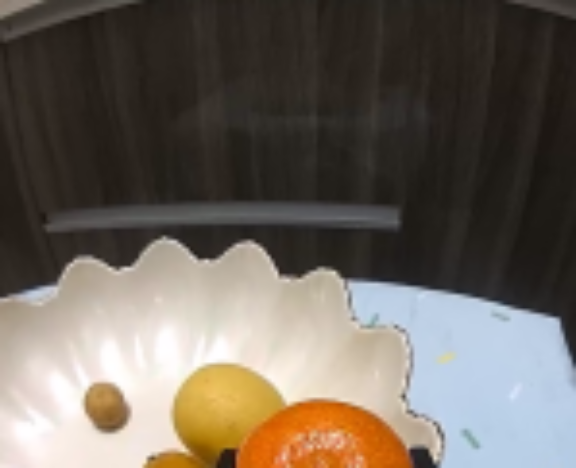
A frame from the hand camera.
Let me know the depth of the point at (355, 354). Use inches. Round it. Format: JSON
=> {"estimate_in": 9}
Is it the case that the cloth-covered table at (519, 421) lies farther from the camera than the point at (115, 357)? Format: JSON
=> {"estimate": false}
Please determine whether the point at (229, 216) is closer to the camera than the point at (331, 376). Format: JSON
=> {"estimate": false}
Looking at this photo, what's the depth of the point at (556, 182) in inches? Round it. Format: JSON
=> {"estimate_in": 22}
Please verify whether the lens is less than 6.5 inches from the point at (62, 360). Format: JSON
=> {"estimate": false}
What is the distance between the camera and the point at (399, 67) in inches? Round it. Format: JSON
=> {"estimate_in": 21}
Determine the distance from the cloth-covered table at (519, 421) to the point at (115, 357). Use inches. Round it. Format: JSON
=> {"estimate_in": 10}
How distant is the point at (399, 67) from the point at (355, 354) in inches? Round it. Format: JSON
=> {"estimate_in": 17}
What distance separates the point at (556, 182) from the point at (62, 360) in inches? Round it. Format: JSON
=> {"estimate_in": 25}
